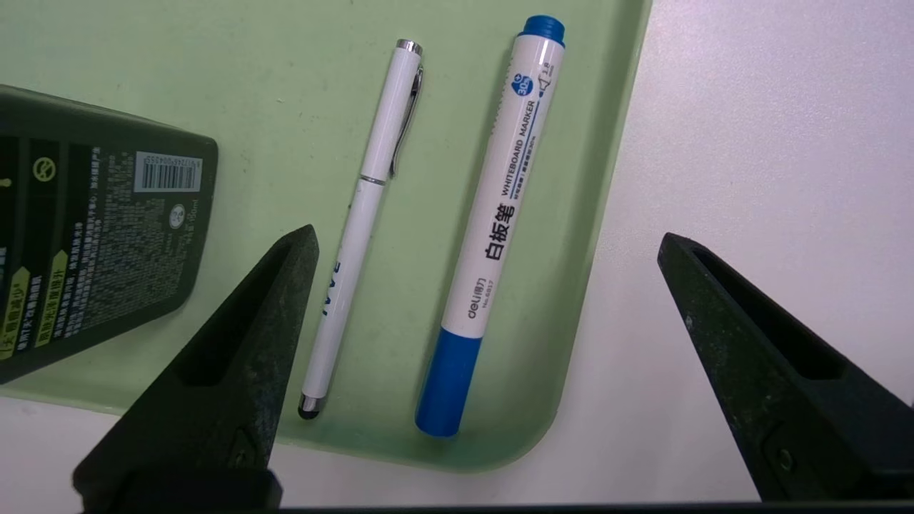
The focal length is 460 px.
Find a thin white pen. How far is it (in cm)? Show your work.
Location: (372, 193)
Opposite edges: (301, 417), (415, 42)
Apparent size = √((415 − 301)² + (417 − 42)²) = 392 px
Physical size ≈ 13.7 cm
Distance = focal length × physical size ÷ apparent size = 460 × 13.7 ÷ 392 = 16.1 cm
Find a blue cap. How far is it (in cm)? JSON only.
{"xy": [450, 383], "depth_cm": 15.8}
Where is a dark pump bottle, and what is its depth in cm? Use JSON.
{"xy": [92, 236], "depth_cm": 11.0}
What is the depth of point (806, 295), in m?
0.170
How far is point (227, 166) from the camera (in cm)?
16.1
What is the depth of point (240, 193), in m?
0.163
